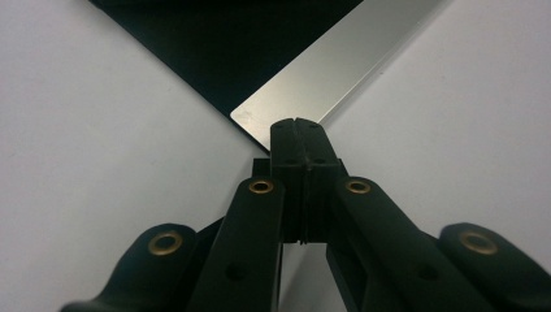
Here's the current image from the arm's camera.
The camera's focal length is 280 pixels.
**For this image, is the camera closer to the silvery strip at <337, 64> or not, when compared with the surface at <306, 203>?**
No.

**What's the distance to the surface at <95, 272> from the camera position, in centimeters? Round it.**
9 cm.

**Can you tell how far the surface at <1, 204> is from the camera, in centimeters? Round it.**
10 cm.

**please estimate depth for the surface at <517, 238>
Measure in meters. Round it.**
0.10 m.

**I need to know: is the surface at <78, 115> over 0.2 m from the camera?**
No.

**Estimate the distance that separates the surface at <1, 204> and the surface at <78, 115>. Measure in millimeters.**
43 mm.

